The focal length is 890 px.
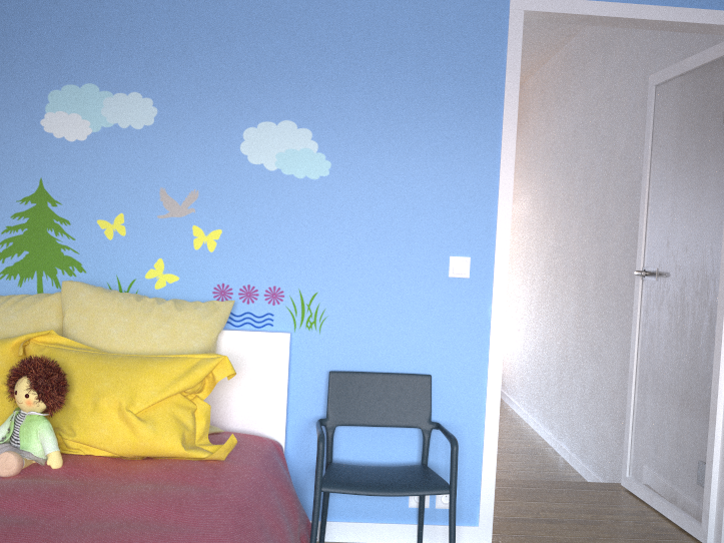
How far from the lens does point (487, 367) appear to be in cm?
341

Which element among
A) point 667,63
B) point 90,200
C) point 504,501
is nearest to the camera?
point 90,200

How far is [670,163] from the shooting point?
4.10 meters

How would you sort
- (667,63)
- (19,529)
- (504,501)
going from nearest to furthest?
(19,529)
(504,501)
(667,63)

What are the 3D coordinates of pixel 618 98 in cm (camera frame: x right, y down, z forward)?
(160, -108, 549)

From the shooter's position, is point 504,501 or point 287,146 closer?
point 287,146

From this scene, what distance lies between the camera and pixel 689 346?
3.79m

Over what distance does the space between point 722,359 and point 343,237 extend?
1.59m

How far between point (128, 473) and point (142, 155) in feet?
4.30

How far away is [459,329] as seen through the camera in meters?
3.41

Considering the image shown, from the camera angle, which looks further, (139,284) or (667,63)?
(667,63)

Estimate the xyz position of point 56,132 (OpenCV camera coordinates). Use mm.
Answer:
(-1130, -513, 3362)

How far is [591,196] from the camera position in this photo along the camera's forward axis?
19.6 feet

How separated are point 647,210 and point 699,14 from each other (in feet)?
3.86

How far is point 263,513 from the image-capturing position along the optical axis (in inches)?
98.5

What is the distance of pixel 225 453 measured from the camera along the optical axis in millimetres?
2752

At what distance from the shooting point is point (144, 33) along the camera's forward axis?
336 cm

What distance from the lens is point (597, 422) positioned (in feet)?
18.1

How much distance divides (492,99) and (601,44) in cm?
293

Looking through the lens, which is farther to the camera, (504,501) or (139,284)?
(504,501)

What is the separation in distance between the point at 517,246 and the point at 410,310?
17.3 feet

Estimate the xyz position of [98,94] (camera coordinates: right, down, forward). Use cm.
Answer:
(-97, -65, 336)

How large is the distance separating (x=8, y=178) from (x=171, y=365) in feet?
3.67
